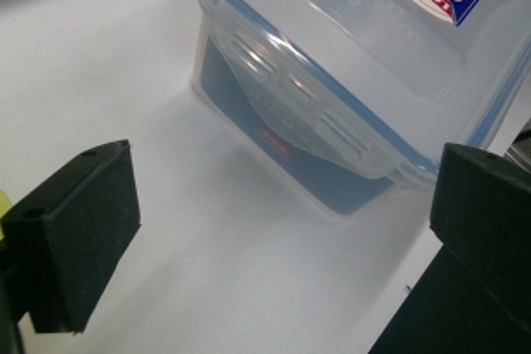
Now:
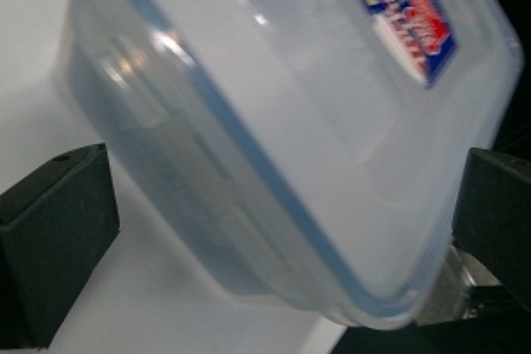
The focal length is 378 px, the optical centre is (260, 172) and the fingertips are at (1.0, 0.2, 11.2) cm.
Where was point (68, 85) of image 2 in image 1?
[201, 86]
